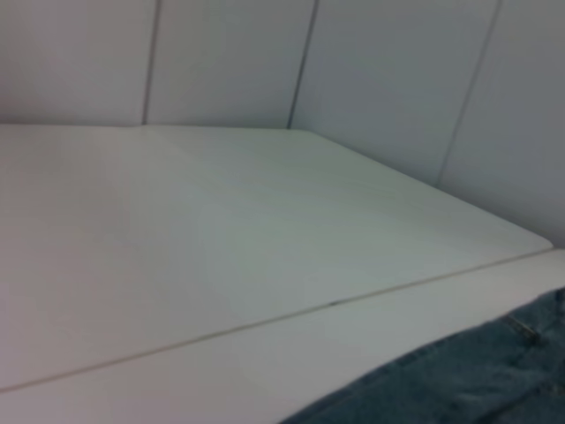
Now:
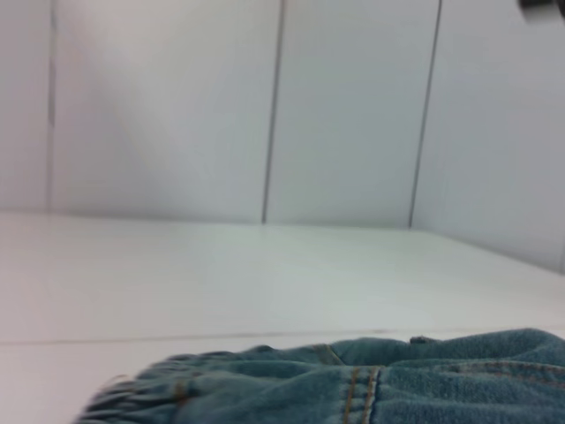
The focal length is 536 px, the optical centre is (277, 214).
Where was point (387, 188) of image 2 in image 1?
[272, 85]
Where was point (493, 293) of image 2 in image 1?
[403, 229]
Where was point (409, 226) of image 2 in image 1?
[289, 126]
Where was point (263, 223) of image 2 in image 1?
[143, 123]
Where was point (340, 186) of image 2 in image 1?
[226, 83]
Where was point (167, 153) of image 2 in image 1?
[23, 35]
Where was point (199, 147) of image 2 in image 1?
[65, 29]
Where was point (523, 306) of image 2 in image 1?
[434, 247]
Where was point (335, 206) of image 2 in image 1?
[221, 104]
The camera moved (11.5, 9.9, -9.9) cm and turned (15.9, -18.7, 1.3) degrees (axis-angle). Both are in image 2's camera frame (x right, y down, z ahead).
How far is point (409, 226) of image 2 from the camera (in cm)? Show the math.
In image 1: (289, 126)
Lens distortion: small
With the camera's turn undone = (289, 126) rotated by (-15.9, 18.7, -1.3) degrees = (472, 274)
Disparity in x = 472 - 409 = 63 px
Pixels from centre = 472 - 277 = 195 px
Depth = (focal length × move right - pixels from centre × move ahead) / disparity = (536 × 11.5 - 195 × (-9.9)) / 63 = (6164 - (-1930.5)) / 63 = 8094.5 / 63 = 128.5 cm
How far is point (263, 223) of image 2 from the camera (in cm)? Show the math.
In image 1: (143, 123)
Lens distortion: small
With the camera's turn undone = (143, 123) rotated by (-15.9, 18.7, -1.3) degrees = (322, 276)
Disparity in x = 322 - 263 = 59 px
Pixels from centre = 322 - 277 = 45 px
Depth = (focal length × move right - pixels from centre × move ahead) / disparity = (536 × 11.5 - 45 × (-9.9)) / 59 = (6164 - (-445.5)) / 59 = 6609.5 / 59 = 112.0 cm
